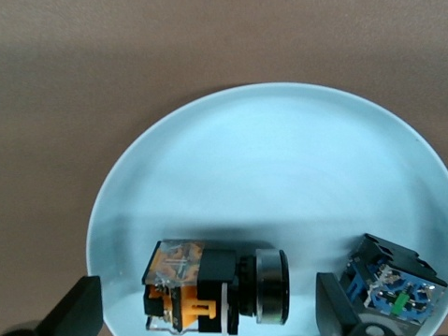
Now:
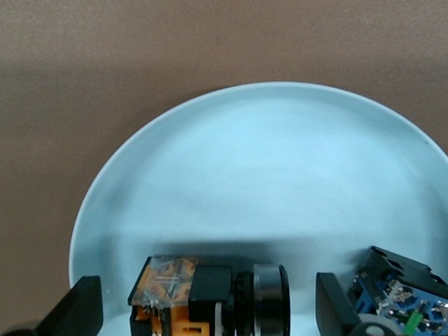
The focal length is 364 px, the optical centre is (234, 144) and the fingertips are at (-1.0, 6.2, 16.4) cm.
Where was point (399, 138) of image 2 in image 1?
[393, 134]
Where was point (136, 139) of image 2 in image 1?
[149, 134]
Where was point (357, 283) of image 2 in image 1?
[351, 267]
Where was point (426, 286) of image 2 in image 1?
[413, 270]
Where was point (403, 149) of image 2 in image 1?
[396, 145]
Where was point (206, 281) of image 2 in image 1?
[212, 263]
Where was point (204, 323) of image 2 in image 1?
[211, 301]
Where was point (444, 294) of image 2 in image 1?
[429, 277]
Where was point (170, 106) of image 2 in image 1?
[181, 103]
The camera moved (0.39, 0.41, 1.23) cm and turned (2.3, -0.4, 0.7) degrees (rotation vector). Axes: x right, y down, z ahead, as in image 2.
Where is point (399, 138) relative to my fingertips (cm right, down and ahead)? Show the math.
Match in image 1: (393, 134)
Lens distortion: small
Corrected for the turn = (393, 134) rotated by (-2.3, 0.4, -0.7) degrees = (396, 147)
Disparity in y = 147 - 138 = 9 px, too small to triangulate
Depth ≈ 15.3 cm
Right of the camera = (x - centre x) * depth / focal length = (399 - 234) * 15.3 / 364 = 6.9 cm
Down from the camera = (y - centre y) * depth / focal length = (138 - 144) * 15.3 / 364 = -0.3 cm
From the fingertips = (right, down, depth) - fingertips = (6.9, -0.3, 15.3) - (-1.0, 6.2, 16.4) = (7.9, -6.5, -1.1) cm
Between the fingers? no
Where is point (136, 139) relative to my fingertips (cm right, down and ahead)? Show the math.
Match in image 1: (149, 134)
Lens distortion: small
Corrected for the turn = (149, 134) rotated by (-2.3, 0.4, -0.7) degrees = (152, 150)
Disparity in x = 152 - 136 = 16 px
Pixels from centre = 152 - 234 = -82 px
Depth = (focal length * move right - pixels from centre * move ahead) / disparity = (364 * 0.39 - (-82) * 1.23) / 16 = (141.96 - (-100.86)) / 16 = 242.82 / 16 = 15.2 cm
Right of the camera = (x - centre x) * depth / focal length = (136 - 234) * 15.2 / 364 = -4.1 cm
Down from the camera = (y - centre y) * depth / focal length = (139 - 144) * 15.2 / 364 = -0.2 cm
From the fingertips = (right, down, depth) - fingertips = (-4.1, -0.2, 15.2) - (-1.0, 6.2, 16.4) = (-3.1, -6.4, -1.2) cm
Between the fingers? no
